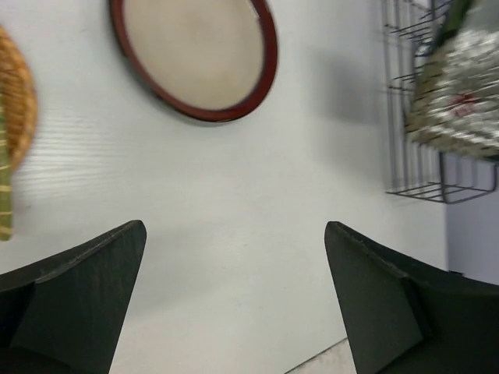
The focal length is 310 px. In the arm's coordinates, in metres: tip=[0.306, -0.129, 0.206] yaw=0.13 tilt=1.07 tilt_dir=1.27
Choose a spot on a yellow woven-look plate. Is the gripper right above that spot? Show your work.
Yellow woven-look plate: pixel (16, 81)
Spot straight below the gripper: (125, 214)
Offset right in the image ≈ -0.090 m
Offset up in the image ≈ 0.105 m
Image right, in the arm's axes = (cos(yaw), sin(yaw)) = (cos(0.13), sin(0.13)) = (0.992, 0.130)
Image up, in the arm's axes = (-sin(yaw), cos(yaw)) = (-0.130, 0.992)
Move = offset right * image right + offset up * image up = -0.090 * (0.992, 0.130) + 0.105 * (-0.130, 0.992) = (-0.103, 0.092) m
Target = tip + move = (0.306, -0.129) + (-0.103, 0.092) = (0.203, -0.037) m
Length of the move = sqrt((-0.103)^2 + 0.092^2) = 0.138 m
Lined up (within 0.02 m)? 0.138 >= 0.02, so no
